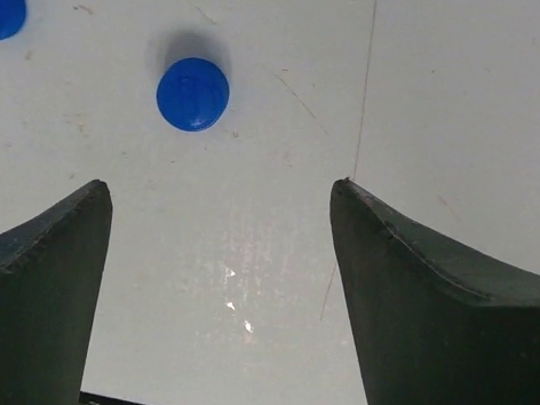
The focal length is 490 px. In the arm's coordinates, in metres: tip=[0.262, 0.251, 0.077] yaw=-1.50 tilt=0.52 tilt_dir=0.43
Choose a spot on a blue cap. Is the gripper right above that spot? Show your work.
Blue cap: at (191, 89)
Spot straight below the gripper: (254, 109)
Error right in the image ~ -0.025 m
Error up in the image ~ 0.010 m
Image right, in the arm's axes = (cos(yaw), sin(yaw)) = (cos(-1.50), sin(-1.50)) = (0.071, -0.997)
Image up, in the arm's axes = (-sin(yaw), cos(yaw)) = (0.997, 0.071)
Move = error right * image right + error up * image up = -0.025 * (0.071, -0.997) + 0.010 * (0.997, 0.071) = (0.008, 0.026) m
New position = tip + move = (0.262, 0.251) + (0.008, 0.026) = (0.270, 0.277) m
Distance to move = sqrt(0.008**2 + 0.026**2) = 0.027 m
Lined up (within 0.02 m)? 0.027 >= 0.02, so no
